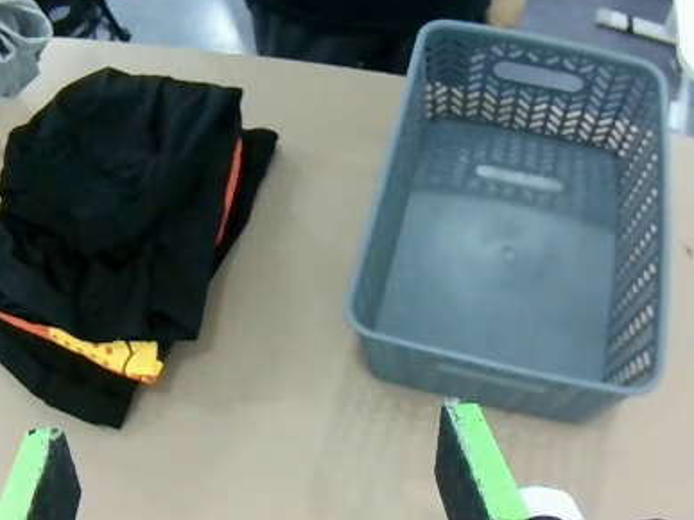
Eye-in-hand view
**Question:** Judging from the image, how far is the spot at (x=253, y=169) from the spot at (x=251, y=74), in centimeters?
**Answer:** 15.4 centimeters

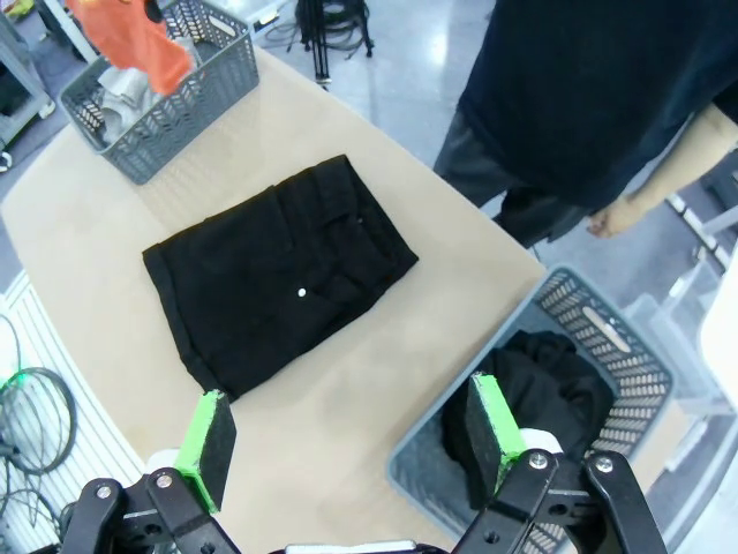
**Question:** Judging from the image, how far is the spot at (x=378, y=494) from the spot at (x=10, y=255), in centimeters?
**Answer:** 208.8 centimeters

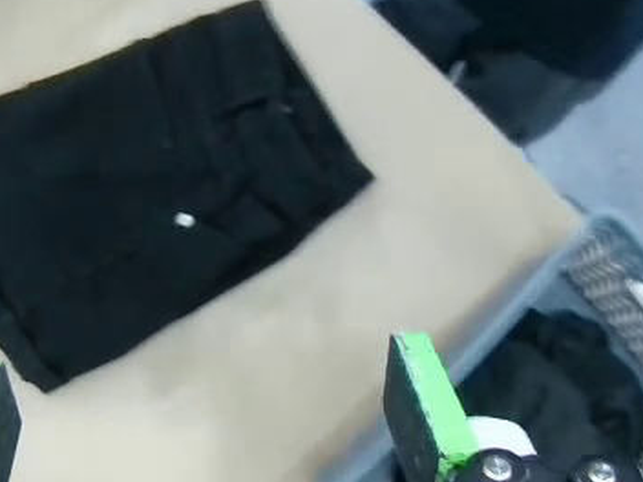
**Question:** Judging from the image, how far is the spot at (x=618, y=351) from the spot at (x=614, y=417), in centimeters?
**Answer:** 8.2 centimeters

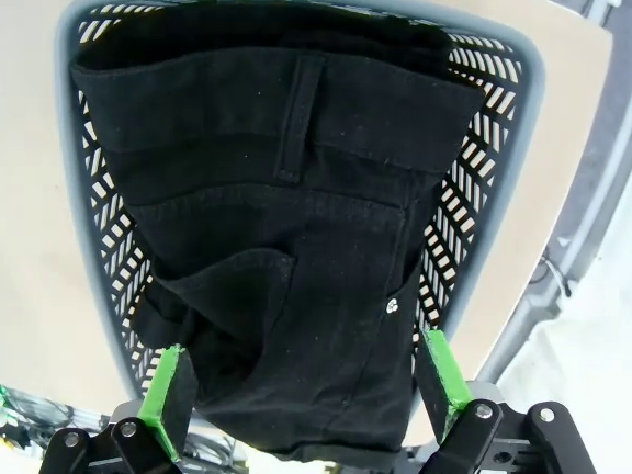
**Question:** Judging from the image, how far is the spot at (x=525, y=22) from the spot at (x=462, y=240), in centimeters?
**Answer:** 18.2 centimeters

